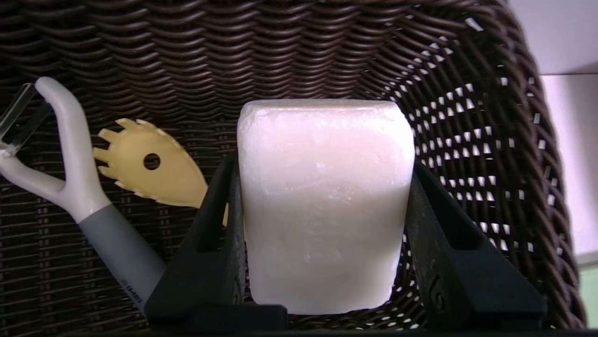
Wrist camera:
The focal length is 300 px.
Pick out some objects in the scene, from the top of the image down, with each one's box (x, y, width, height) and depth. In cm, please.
1. brown wicker basket: [0, 0, 585, 337]; 15.1 cm
2. white and gray peeler: [0, 77, 166, 237]; 13.9 cm

